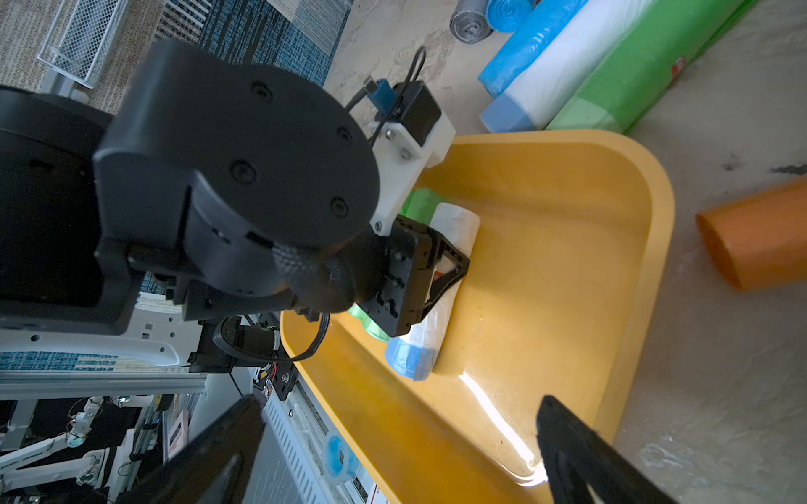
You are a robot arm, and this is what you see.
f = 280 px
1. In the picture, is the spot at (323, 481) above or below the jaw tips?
below
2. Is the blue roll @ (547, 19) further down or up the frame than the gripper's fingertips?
up
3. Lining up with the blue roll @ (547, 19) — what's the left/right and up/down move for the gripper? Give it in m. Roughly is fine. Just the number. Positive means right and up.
[0.13, 0.15]
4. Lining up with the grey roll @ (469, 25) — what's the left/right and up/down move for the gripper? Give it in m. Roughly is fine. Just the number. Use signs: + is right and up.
[0.08, 0.16]
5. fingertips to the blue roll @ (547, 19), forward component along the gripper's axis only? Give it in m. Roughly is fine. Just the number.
0.24
